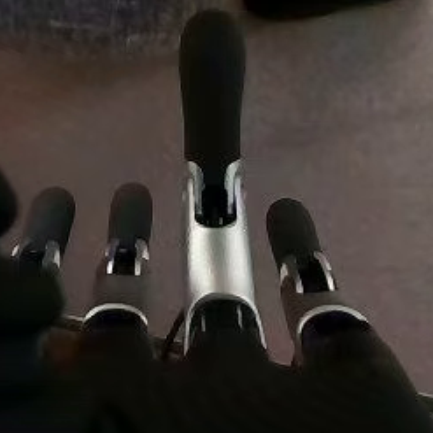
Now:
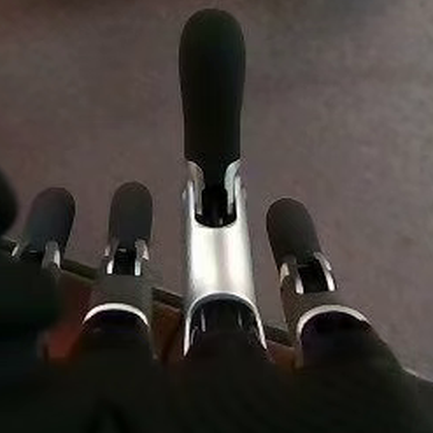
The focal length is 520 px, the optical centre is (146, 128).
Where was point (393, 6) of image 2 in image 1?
[413, 48]
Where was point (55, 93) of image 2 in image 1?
[94, 168]
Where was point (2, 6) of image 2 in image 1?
[34, 91]
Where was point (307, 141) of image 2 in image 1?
[348, 187]
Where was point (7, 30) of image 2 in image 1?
[41, 113]
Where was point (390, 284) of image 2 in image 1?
out of view
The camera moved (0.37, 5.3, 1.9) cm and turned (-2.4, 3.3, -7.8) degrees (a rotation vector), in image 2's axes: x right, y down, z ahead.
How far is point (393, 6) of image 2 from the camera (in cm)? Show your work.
Match in image 1: (413, 48)
Lens distortion: small
With the camera's turn undone = (413, 48) rotated by (2.4, -3.3, 7.8) degrees = (387, 62)
Shift in y = 62 - 6 = 56 px
Pixels from centre = 62 - 128 = -66 px
Depth = (focal length · move down - pixels from centre · move ahead) / shift = (520 · 5.3 - (-66) · 1.9) / 56 = (2756 - (-125.4)) / 56 = 2881.4 / 56 = 51.5 cm
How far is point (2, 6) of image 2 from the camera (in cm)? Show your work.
Match in image 1: (34, 91)
Lens distortion: small
With the camera's turn undone = (34, 91) rotated by (2.4, -3.3, 7.8) degrees = (9, 51)
Shift in y = 51 - 6 = 45 px
Pixels from centre = 51 - 128 = -77 px
Depth = (focal length · move down - pixels from centre · move ahead) / shift = (520 · 5.3 - (-77) · 1.9) / 45 = (2756 - (-146.3)) / 45 = 2902.3 / 45 = 64.5 cm
